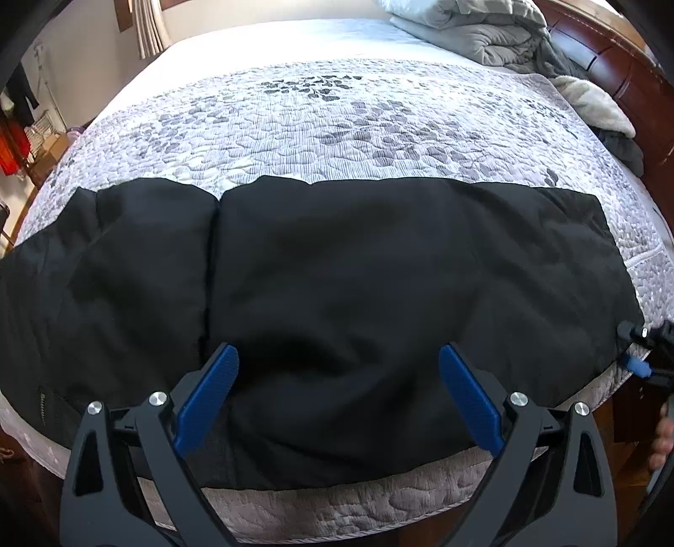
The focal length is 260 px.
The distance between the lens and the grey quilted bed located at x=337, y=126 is twenty-seven centimetres.
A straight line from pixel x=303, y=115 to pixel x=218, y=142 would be eleven centimetres long.
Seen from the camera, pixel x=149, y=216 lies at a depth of fourteen centimetres.
